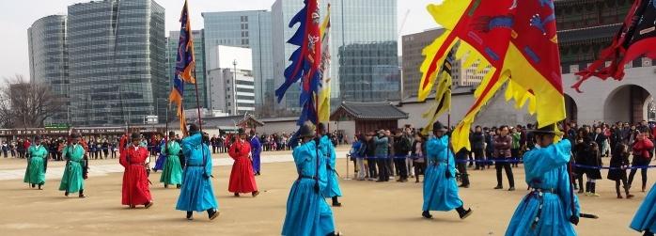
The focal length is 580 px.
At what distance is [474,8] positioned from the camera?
22.6 feet

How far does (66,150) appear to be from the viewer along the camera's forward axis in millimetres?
14875

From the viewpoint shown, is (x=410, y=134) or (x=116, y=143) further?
(x=116, y=143)

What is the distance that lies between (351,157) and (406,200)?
5.75 metres

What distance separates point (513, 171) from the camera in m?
18.5

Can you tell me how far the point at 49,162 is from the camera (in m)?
35.0

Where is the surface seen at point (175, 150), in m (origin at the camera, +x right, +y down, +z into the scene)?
(-4.53, 0.98, 17.25)

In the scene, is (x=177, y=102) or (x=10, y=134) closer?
(x=177, y=102)

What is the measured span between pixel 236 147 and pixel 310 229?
7187mm

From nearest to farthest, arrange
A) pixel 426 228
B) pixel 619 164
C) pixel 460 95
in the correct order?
pixel 426 228 < pixel 619 164 < pixel 460 95

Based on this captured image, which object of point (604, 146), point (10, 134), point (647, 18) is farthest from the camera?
point (10, 134)

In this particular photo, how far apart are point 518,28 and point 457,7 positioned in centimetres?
113

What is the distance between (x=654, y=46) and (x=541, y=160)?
1.58 m

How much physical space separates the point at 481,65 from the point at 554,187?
200 centimetres

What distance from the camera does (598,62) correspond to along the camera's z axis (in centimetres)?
628

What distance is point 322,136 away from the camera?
366 inches

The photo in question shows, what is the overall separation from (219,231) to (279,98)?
239cm

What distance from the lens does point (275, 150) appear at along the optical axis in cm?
4356

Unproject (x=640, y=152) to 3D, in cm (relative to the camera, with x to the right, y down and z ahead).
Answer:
(672, 75, 1249)

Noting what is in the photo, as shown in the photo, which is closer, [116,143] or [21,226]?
[21,226]

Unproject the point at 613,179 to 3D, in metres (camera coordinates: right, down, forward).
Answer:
(6.03, 1.29, 12.29)

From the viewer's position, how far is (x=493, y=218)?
32.7 feet

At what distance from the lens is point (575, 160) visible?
43.4 ft
